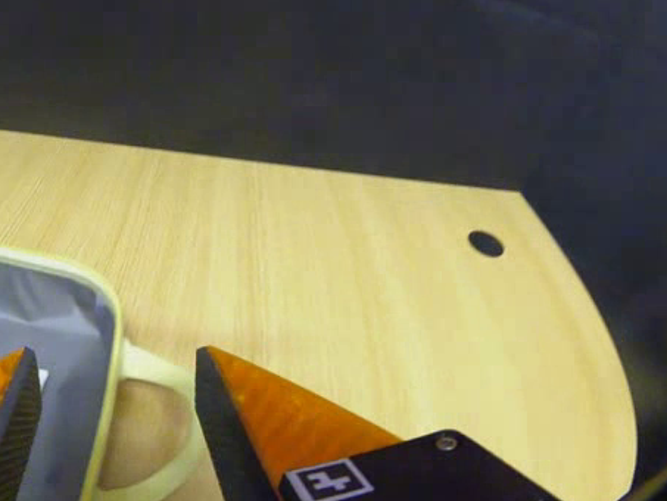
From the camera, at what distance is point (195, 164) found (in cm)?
57.0

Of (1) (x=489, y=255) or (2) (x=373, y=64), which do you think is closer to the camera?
(2) (x=373, y=64)

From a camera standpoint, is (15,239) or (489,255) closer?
(15,239)

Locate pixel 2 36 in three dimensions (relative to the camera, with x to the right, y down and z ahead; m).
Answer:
(-0.357, -0.274, 0.380)

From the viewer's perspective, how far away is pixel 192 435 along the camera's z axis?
325 mm

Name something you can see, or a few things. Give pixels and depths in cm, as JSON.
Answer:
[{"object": "wooden table", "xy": [339, 276], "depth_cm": 50.6}, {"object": "small pale-yellow suitcase", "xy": [89, 304], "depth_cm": 32.3}]

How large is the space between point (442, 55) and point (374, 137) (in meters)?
0.151

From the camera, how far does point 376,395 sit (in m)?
0.410

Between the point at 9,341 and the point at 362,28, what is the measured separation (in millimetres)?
490

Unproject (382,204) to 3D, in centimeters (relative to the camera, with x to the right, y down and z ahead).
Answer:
(6.6, -6.5, 62.9)

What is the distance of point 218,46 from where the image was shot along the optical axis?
46.0 cm

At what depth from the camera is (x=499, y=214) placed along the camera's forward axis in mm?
702

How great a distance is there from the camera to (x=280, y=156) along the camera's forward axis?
1.994ft

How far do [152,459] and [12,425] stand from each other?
0.240 m

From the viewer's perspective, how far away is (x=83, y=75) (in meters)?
0.452

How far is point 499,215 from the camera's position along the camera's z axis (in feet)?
2.294

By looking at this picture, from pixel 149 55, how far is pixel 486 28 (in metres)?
0.407

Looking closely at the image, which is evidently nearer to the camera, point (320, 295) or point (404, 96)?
point (320, 295)
